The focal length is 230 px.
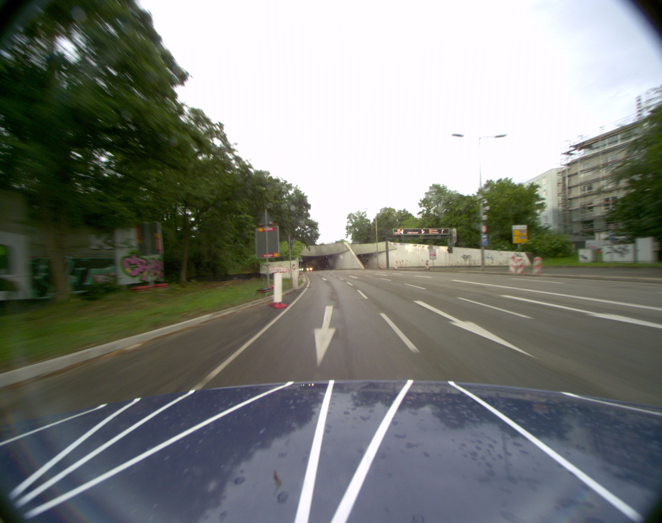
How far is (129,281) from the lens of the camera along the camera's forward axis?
14.5 m

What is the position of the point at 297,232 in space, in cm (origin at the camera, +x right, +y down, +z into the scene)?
(-961, -886, 6445)

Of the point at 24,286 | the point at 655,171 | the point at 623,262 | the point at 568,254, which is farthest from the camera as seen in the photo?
the point at 568,254

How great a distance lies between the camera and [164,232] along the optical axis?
679 inches

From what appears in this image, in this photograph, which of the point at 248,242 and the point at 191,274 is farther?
the point at 248,242

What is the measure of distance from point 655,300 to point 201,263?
995 inches

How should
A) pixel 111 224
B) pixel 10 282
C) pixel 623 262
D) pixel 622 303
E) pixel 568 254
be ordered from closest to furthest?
pixel 622 303 → pixel 10 282 → pixel 111 224 → pixel 623 262 → pixel 568 254

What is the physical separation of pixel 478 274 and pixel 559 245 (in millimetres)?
20800

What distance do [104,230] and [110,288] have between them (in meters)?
4.27

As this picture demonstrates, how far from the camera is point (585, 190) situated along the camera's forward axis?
128ft

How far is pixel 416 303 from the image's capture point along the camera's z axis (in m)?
8.16

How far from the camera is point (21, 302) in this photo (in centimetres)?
818

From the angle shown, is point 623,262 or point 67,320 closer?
point 67,320

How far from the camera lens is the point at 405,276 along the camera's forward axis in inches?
781

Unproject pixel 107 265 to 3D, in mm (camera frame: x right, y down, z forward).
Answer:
(-13346, 63, 13824)

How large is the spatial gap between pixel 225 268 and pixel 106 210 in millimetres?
8458

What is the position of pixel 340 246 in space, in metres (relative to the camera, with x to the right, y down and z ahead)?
(2.37, -5.41, 69.48)

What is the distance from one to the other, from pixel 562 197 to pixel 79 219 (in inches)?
2714

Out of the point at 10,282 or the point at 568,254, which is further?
the point at 568,254

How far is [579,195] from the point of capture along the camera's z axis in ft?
130

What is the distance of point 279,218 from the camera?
33965 mm

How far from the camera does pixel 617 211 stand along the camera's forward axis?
23.6 meters

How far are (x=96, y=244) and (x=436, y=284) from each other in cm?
1974
